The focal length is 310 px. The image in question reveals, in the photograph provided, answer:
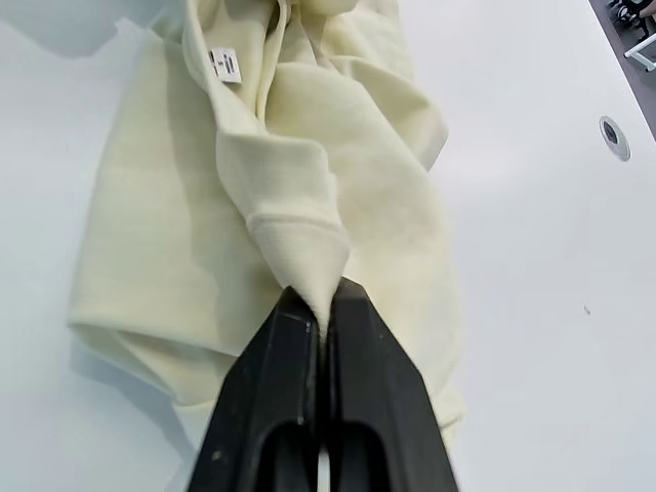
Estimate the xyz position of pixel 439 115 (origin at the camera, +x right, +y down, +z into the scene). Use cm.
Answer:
(6.3, -8.4, 17.6)

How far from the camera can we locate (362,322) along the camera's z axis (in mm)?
68

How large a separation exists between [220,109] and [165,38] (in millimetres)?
74

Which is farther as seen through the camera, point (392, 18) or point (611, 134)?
point (611, 134)

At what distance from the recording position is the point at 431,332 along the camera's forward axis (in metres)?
0.115

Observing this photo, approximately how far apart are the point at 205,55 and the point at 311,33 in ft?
0.237

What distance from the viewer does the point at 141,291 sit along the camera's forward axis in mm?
100

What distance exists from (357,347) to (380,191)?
0.077m

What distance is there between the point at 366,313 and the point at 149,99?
13.0 cm

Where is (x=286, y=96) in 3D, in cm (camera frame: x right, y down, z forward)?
(-1.8, -7.5, 13.9)

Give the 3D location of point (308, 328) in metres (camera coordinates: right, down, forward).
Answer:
(-0.004, 0.014, 0.068)

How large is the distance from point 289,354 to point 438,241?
0.085 m

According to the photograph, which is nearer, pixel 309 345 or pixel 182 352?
pixel 309 345

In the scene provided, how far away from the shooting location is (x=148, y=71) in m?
0.135

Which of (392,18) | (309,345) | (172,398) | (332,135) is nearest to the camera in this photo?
(309,345)

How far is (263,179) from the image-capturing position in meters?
0.089

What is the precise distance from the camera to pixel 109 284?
0.098 meters

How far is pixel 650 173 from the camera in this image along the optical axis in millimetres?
373

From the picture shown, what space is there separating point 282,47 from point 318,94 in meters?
0.041

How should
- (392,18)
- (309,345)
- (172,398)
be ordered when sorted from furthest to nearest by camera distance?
(392,18)
(172,398)
(309,345)

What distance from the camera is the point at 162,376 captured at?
9.8 cm

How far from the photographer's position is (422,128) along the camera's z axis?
0.562ft

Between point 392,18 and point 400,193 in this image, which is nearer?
point 400,193
